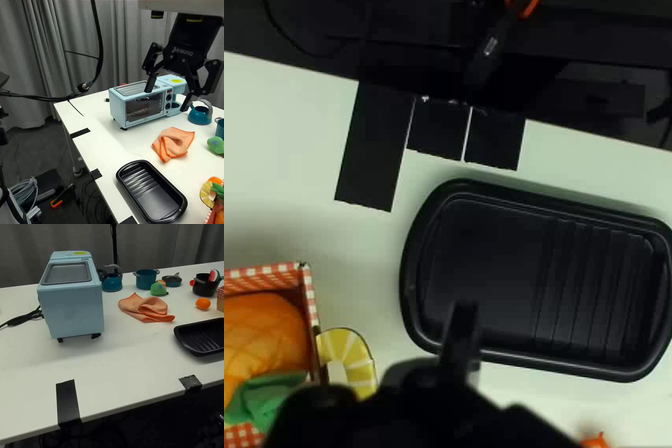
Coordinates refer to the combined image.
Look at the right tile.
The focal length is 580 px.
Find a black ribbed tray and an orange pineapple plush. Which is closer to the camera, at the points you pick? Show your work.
Black ribbed tray: at (542, 281), depth ≈ 52.7 cm
Orange pineapple plush: at (249, 343), depth ≈ 40.4 cm
Depths: 40.4 < 52.7
Closer to the camera: orange pineapple plush
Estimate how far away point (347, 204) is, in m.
0.507
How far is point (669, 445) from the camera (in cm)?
56.8
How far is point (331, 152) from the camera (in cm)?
50.3
